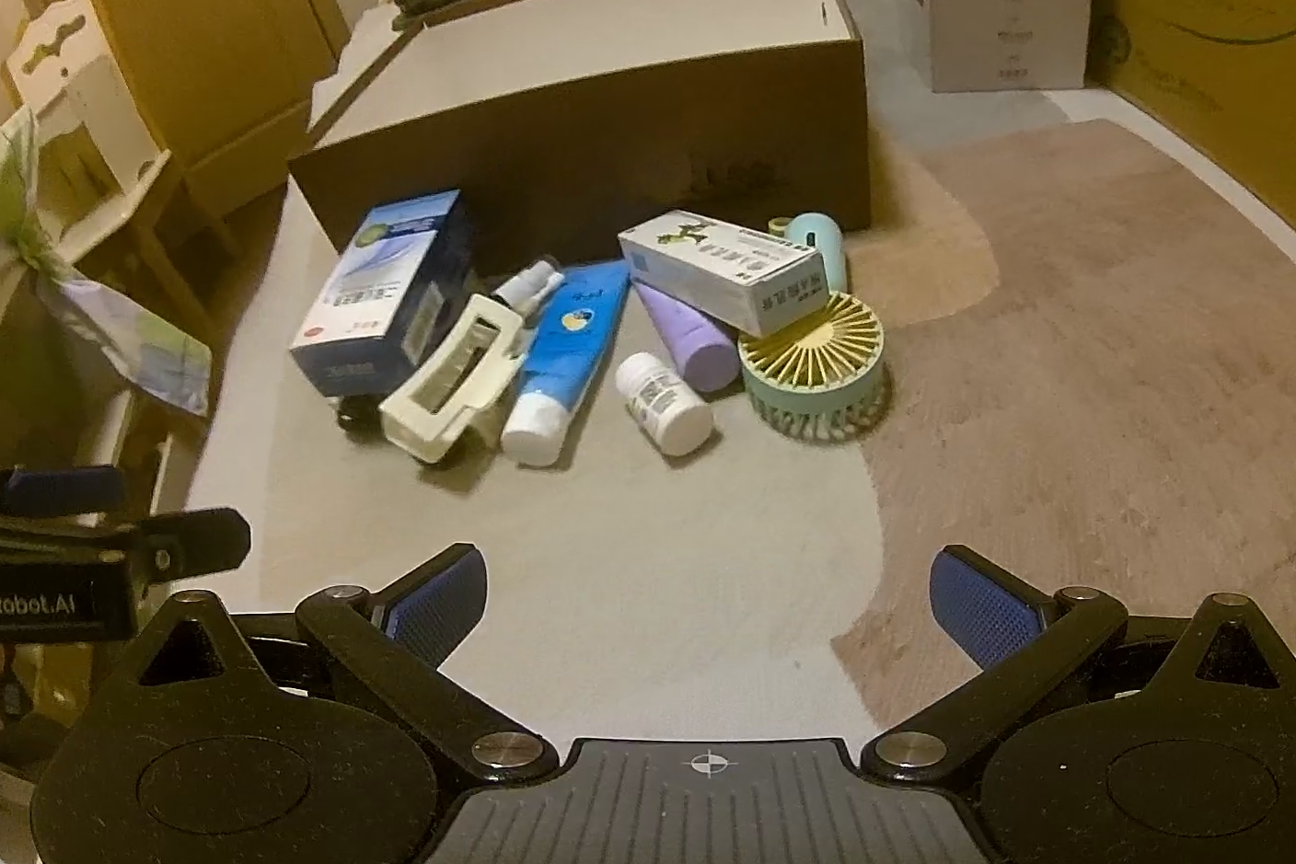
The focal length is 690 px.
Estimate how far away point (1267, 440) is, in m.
0.244
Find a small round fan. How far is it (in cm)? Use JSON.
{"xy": [816, 367], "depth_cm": 28.5}
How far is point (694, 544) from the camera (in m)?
0.277
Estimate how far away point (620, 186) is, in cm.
36.7
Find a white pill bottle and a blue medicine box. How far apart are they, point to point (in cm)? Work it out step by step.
White pill bottle: at (665, 404), depth ~ 29.3 cm
Blue medicine box: at (388, 293), depth ~ 30.8 cm
Offset across the image ~ 14.7 cm
Depth offset = 30.8 - 29.3 = 1.5 cm
Straight-line distance = sqrt(offset across the image**2 + depth offset**2) = sqrt(14.7**2 + 1.5**2) = 14.8 cm
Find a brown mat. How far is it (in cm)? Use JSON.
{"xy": [1125, 349], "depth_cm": 29.6}
